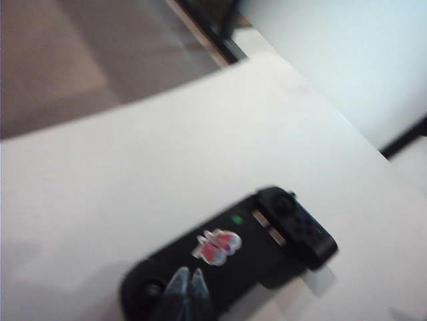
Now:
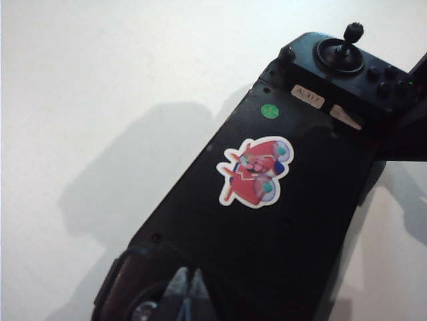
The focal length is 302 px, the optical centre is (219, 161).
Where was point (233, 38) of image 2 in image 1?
[241, 170]
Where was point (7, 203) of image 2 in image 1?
[110, 224]
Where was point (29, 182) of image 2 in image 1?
[121, 217]
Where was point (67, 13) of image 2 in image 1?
[161, 140]
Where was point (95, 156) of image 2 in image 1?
[152, 214]
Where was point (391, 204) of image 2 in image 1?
[301, 291]
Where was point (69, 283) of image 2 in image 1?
[124, 267]
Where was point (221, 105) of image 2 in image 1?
[221, 205]
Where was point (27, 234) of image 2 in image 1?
[114, 240]
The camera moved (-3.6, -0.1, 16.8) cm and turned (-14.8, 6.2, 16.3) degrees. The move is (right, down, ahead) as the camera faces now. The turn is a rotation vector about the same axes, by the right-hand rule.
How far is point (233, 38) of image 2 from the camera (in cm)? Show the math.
In image 1: (241, 170)
Lens distortion: small
With the camera's turn undone = (241, 170) rotated by (14.8, -6.2, -16.3) degrees = (199, 90)
Shift in y = 90 - 38 = 52 px
Pixels from centre = 90 - 161 = -71 px
Depth = (focal length * move down - pixels from centre * move ahead) / shift = (302 * (-0.1) - (-71) * 16.8) / 52 = (-30.2 - (-1192.8)) / 52 = 1162.6 / 52 = 22.4 cm
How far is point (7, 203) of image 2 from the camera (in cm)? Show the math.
In image 1: (110, 224)
Lens distortion: small
With the camera's turn undone = (110, 224) rotated by (14.8, -6.2, -16.3) degrees = (88, 180)
Shift in x = 88 - 7 = 81 px
Pixels from centre = 88 - 219 = -131 px
Depth = (focal length * move right - pixels from centre * move ahead) / shift = (302 * (-3.6) - (-131) * 16.8) / 81 = (-1087.2 - (-2200.8)) / 81 = 1113.6 / 81 = 13.7 cm
